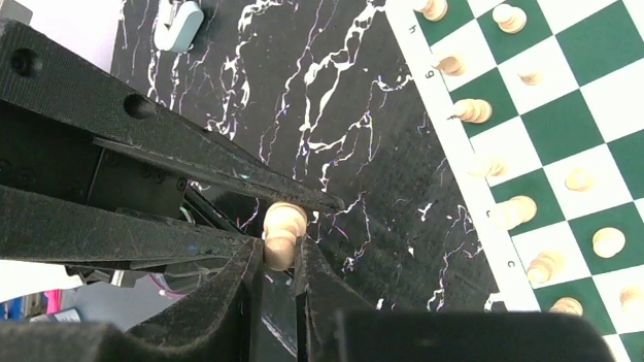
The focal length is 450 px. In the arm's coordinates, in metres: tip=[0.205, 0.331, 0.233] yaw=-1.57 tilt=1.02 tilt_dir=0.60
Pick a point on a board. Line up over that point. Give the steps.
Board: pixel (626, 38)
Going straight down, the gripper lands at: (278, 248)
Gap right in the picture ≈ 0.070 m
Gap up in the picture ≈ 0.097 m
Picture right, in the arm's axes = (cos(yaw), sin(yaw)) = (cos(-1.57), sin(-1.57)) = (0.001, -1.000)
Picture up, in the arm's axes = (-sin(yaw), cos(yaw)) = (1.000, 0.001)
Move = gap right * picture right + gap up * picture up = 0.070 * (0.001, -1.000) + 0.097 * (1.000, 0.001) = (0.097, -0.070) m
Goal = tip + move = (0.205, 0.331) + (0.097, -0.070) = (0.302, 0.261) m
Length of the move = sqrt(0.097^2 + (-0.070)^2) = 0.120 m
Already lined up (within 0.02 m)? 0.120 >= 0.02, so no
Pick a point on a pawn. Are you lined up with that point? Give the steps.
Pawn: pixel (508, 15)
Going straight down, the gripper lands at: (278, 248)
Gap right in the picture ≈ 0.013 m
Gap up in the picture ≈ 0.115 m
Picture right, in the arm's axes = (cos(yaw), sin(yaw)) = (cos(-1.57), sin(-1.57)) = (0.001, -1.000)
Picture up, in the arm's axes = (-sin(yaw), cos(yaw)) = (1.000, 0.001)
Move = gap right * picture right + gap up * picture up = 0.013 * (0.001, -1.000) + 0.115 * (1.000, 0.001) = (0.115, -0.013) m
Goal = tip + move = (0.205, 0.331) + (0.115, -0.013) = (0.320, 0.318) m
Length of the move = sqrt(0.115^2 + (-0.013)^2) = 0.116 m
Lined up (within 0.02 m)? 0.116 >= 0.02, so no
